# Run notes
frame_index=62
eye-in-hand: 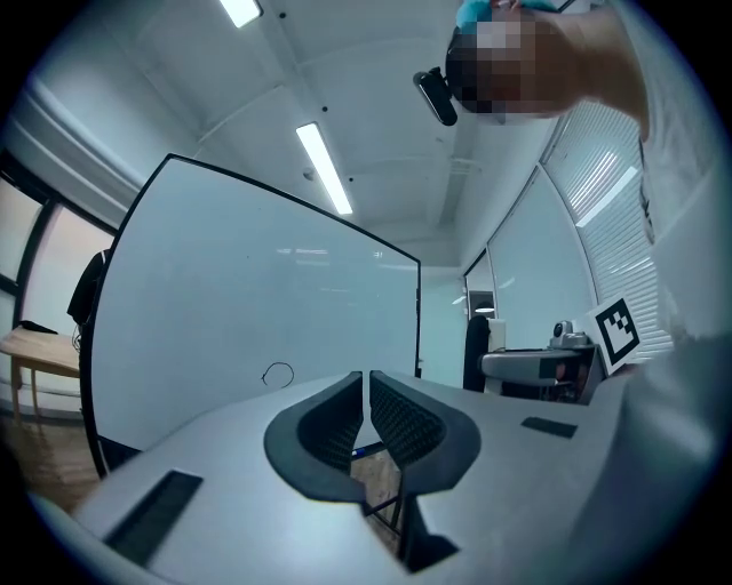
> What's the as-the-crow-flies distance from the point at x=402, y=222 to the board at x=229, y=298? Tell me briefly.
3.44 meters or so.
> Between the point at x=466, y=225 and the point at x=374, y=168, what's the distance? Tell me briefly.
Straight line: 1.65 meters.
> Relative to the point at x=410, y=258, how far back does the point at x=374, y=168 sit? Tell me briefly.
by 1.28 meters
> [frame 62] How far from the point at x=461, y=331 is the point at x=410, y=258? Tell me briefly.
2.15 meters
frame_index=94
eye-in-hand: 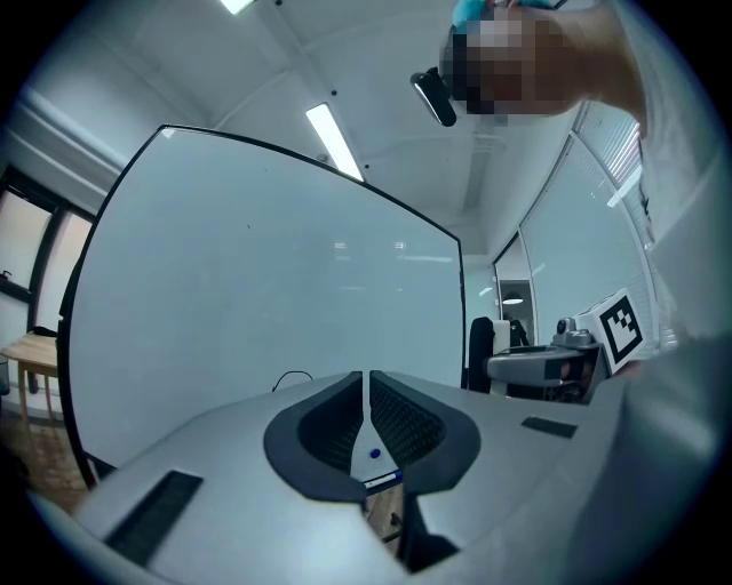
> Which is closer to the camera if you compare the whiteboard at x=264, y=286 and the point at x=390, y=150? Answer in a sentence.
I'd say the whiteboard at x=264, y=286.
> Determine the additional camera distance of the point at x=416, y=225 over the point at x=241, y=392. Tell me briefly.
Close to 0.34 meters.
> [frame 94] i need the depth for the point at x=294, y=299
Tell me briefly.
Approximately 0.34 meters.
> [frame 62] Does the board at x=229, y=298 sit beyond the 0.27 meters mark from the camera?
yes
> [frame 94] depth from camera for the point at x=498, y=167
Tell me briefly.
Close to 1.64 meters.
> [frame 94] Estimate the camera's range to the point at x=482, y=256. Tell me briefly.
About 2.40 meters.
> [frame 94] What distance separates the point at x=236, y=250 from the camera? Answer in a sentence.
It's 0.30 meters away.
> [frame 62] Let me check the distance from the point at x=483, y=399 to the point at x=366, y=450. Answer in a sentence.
They're about 0.72 meters apart.
